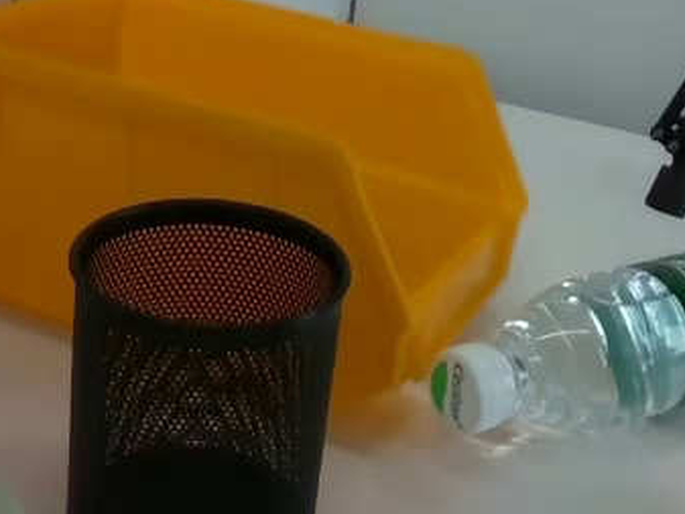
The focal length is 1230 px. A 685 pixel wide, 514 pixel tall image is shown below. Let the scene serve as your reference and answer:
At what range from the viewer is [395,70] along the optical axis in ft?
1.755

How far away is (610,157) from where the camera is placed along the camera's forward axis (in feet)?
2.567

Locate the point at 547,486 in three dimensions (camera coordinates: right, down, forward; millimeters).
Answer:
(75, 84, 461)

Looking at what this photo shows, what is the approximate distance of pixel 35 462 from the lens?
436mm

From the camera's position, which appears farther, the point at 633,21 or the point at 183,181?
the point at 633,21

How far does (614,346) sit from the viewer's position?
18.39 inches

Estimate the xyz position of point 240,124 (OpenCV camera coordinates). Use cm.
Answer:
(-3.5, -4.6, 42.5)

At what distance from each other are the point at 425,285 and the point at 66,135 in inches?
5.78

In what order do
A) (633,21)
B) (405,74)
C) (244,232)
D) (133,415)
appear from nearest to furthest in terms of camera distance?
(133,415)
(244,232)
(405,74)
(633,21)

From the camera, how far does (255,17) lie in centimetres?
55.6

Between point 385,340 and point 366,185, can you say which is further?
point 366,185

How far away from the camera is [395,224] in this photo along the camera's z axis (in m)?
0.556

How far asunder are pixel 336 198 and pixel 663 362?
5.81 inches

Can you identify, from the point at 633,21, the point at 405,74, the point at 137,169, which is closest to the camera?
the point at 137,169

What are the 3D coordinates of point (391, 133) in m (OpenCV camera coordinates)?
(0.022, -0.055, 0.546)

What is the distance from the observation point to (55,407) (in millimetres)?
467

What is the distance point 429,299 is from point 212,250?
0.092 meters

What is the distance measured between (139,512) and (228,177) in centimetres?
12.9

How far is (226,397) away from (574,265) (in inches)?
12.89

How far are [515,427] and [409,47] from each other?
167 mm

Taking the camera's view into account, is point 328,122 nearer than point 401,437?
No

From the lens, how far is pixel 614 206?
711 mm

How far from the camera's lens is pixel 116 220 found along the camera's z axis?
1.252ft
